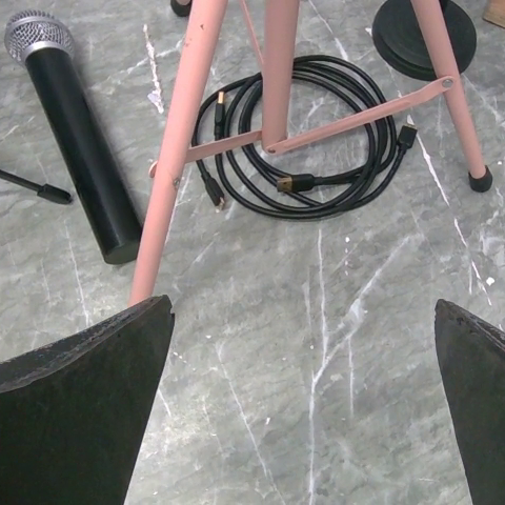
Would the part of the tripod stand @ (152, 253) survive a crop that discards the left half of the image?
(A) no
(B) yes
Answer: (A) no
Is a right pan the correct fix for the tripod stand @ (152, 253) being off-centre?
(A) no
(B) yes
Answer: (A) no
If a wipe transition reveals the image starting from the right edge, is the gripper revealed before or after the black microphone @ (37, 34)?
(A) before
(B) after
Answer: (A) before
